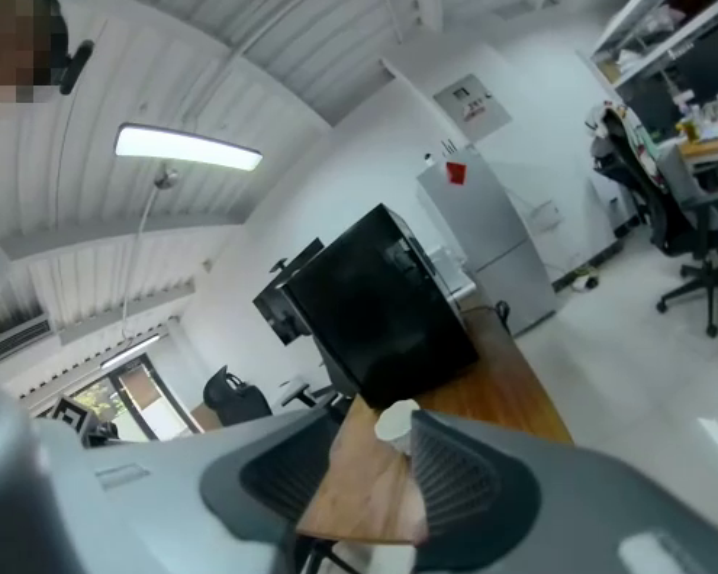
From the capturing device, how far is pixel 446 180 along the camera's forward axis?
4.806 ft

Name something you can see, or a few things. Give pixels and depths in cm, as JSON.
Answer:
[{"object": "cup", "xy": [398, 423], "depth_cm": 42.2}]

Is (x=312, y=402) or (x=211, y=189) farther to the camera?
(x=211, y=189)

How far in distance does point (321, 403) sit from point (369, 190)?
2.016 metres

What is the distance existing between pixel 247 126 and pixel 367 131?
3.917 ft

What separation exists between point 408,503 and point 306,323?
0.507 metres

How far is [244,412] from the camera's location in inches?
33.90

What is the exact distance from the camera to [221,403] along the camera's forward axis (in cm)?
90.7

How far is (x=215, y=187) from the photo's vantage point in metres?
2.208

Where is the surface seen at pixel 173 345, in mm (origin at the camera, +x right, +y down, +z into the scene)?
(-4068, 1183, 3854)

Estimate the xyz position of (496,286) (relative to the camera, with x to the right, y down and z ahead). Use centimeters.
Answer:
(105.0, -2.2, 149.8)

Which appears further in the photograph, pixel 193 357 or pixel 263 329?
pixel 193 357

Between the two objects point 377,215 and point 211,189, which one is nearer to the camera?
point 377,215

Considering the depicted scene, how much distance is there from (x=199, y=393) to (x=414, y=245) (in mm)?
5444

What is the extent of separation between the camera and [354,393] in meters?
1.235

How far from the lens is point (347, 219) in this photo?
2.342 meters

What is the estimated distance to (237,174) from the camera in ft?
7.392

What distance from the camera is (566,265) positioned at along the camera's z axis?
1.540 m
